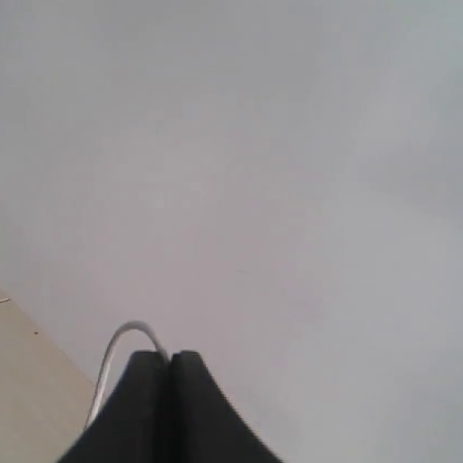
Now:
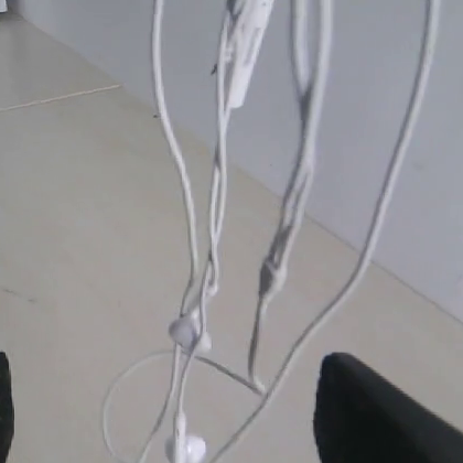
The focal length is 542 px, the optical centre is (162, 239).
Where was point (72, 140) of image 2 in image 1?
out of view
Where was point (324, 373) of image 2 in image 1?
on the gripper
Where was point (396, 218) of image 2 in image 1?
hidden
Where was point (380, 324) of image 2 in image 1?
out of view
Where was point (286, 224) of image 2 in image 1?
hidden
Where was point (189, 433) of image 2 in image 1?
out of view
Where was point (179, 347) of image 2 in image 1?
out of view
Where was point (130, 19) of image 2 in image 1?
[19, 254]
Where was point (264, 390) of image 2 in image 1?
out of view
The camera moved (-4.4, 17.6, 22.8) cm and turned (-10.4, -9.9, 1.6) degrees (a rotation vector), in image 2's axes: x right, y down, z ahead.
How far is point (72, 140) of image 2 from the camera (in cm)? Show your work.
Match in image 1: out of view, so can't triangulate
Depth by eye ≈ 76.2 cm
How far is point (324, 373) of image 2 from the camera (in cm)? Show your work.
Match in image 1: it moves with the camera, so can't triangulate
Depth by eye ≈ 11.5 cm
